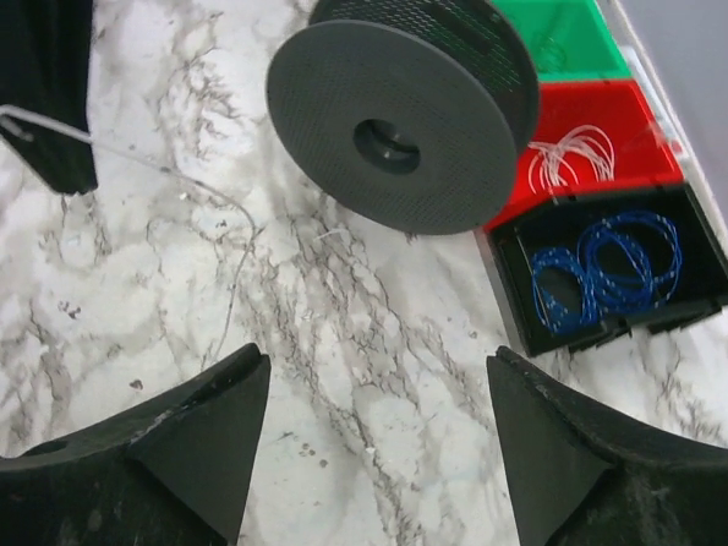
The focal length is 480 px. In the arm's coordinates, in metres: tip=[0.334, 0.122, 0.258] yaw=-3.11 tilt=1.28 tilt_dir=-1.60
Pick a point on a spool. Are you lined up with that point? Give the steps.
Spool: at (404, 100)
Where the gripper would land, going straight down: (328, 447)
Error right in the image ≈ 0.031 m
Error up in the image ≈ 0.201 m
Image right, in the arm's axes = (cos(yaw), sin(yaw)) = (cos(-3.11), sin(-3.11)) = (-1.000, -0.032)
Image up, in the arm's axes = (-sin(yaw), cos(yaw)) = (0.032, -1.000)
Move = error right * image right + error up * image up = 0.031 * (-1.000, -0.032) + 0.201 * (0.032, -1.000) = (-0.025, -0.202) m
Goal = tip + move = (0.334, 0.122) + (-0.025, -0.202) = (0.309, -0.080) m
Distance to move = sqrt((-0.025)^2 + (-0.202)^2) = 0.204 m
Lined up (within 0.02 m)? 0.204 >= 0.02, so no
